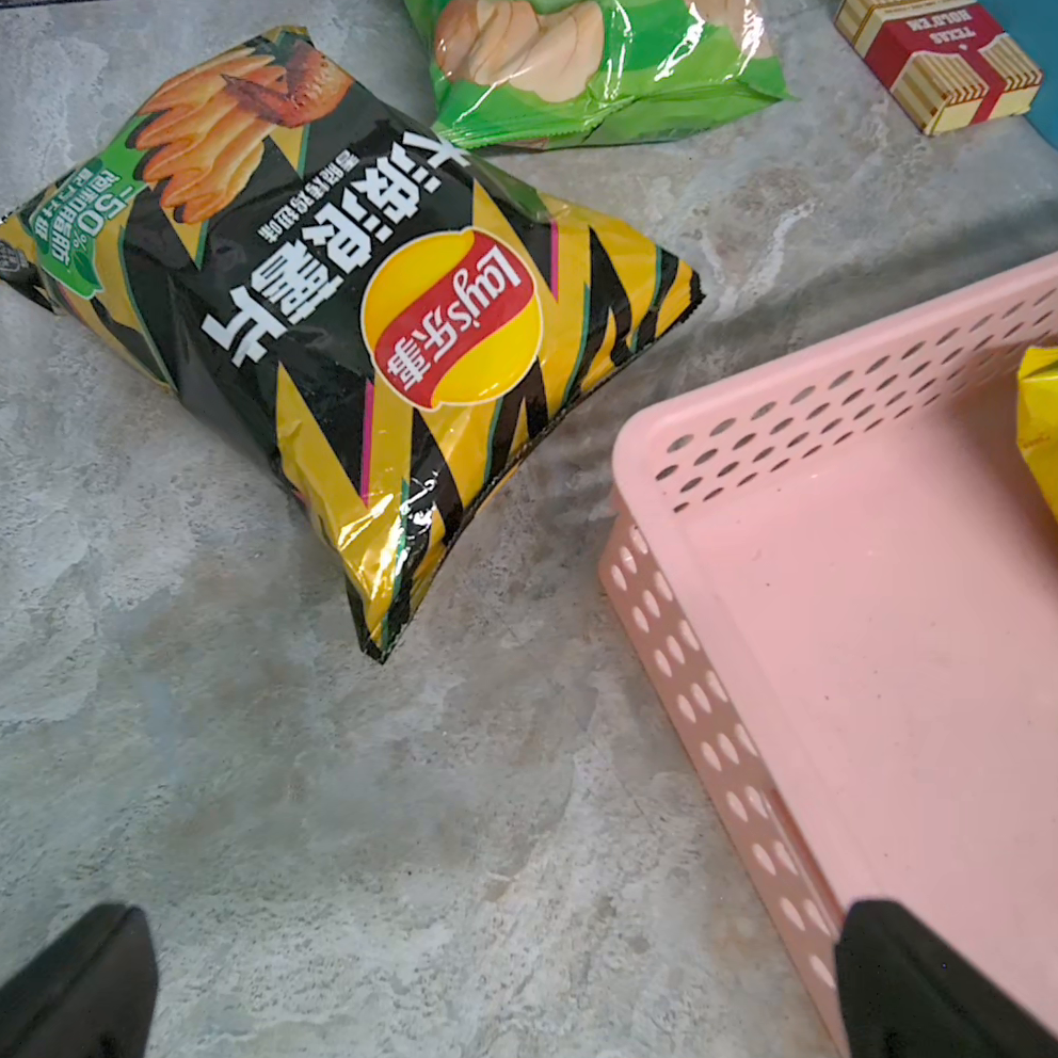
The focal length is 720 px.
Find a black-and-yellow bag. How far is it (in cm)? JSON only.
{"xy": [374, 308], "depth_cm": 22.2}
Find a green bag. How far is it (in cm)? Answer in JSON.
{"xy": [588, 10], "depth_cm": 29.1}
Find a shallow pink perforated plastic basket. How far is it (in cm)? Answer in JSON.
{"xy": [936, 756], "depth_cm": 24.5}
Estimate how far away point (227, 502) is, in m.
0.263
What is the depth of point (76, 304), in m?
0.253
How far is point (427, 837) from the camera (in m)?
0.225
